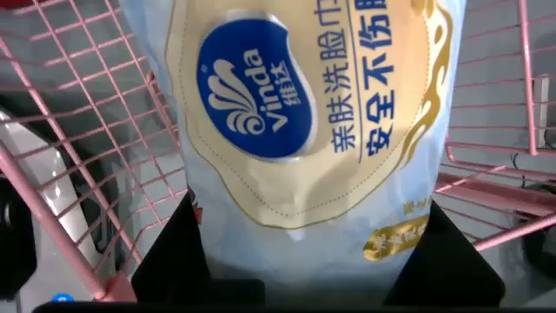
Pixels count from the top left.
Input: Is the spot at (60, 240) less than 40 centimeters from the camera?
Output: Yes
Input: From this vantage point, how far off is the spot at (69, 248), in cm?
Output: 16.4 centimeters from the camera.
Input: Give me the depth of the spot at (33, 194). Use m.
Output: The camera is 0.152 meters from the spot at (33, 194).
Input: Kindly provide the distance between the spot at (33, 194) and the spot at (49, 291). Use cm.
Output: 70.0 centimeters or so.
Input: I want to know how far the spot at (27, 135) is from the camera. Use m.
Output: 0.597 meters or so.
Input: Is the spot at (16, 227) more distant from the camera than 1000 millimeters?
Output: No
